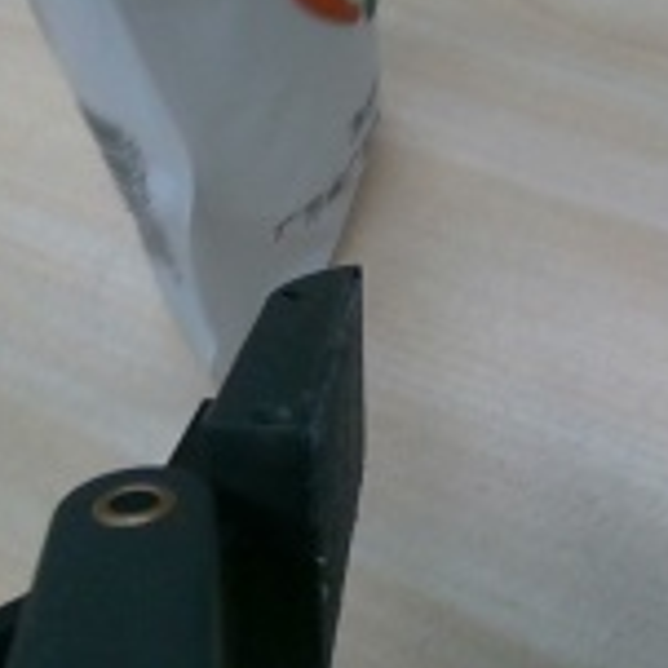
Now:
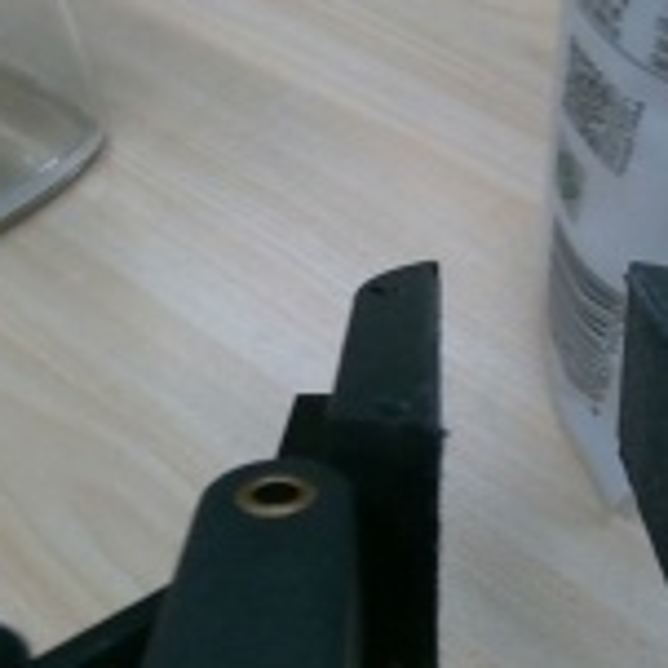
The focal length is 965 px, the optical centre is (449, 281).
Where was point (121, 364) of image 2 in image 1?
out of view
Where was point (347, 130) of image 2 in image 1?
out of view
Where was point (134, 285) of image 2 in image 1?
out of view
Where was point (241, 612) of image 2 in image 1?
on the gripper
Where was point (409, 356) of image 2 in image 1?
on the gripper
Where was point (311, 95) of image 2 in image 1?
out of view
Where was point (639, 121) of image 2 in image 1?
out of view
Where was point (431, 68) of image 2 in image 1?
out of view
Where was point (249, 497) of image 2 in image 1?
on the gripper
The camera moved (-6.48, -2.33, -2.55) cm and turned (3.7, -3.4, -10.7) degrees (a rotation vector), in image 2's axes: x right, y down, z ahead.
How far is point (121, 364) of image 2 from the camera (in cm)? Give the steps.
In image 1: out of view, so can't triangulate
Depth ≈ 21.1 cm
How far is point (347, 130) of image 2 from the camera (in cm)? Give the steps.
In image 1: out of view, so can't triangulate
Depth ≈ 26.2 cm
